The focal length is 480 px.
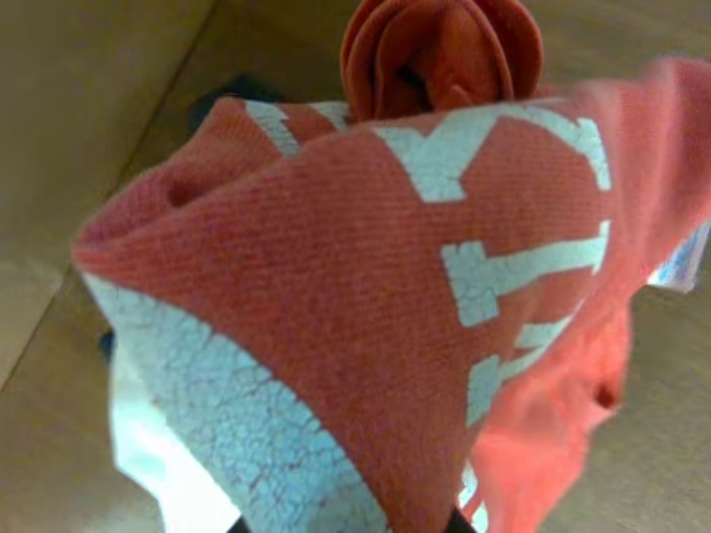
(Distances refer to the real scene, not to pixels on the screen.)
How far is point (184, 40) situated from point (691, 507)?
541 mm

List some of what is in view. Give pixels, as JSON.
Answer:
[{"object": "T-shirt", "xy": [385, 282]}]

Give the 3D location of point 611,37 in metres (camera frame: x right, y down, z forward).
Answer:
(0.190, -0.170, 0.353)

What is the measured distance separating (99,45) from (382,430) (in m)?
0.45

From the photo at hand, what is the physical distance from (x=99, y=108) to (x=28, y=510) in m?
0.34

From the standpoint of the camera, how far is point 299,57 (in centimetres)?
40.2

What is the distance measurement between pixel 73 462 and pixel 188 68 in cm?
34.7

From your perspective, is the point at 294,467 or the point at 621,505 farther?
the point at 621,505

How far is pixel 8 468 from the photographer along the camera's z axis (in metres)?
0.40

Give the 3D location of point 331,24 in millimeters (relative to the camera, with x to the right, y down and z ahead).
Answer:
(-20, -201, 399)

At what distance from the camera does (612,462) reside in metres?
0.32

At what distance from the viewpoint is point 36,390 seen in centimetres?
41.1

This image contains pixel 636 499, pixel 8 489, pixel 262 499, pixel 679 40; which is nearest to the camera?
pixel 262 499

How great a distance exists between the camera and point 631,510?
1.042 feet

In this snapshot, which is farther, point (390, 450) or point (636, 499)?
point (636, 499)

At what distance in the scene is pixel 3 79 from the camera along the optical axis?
13.99 inches

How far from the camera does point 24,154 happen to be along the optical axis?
15.32 inches

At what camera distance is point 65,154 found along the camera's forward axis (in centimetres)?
41.3
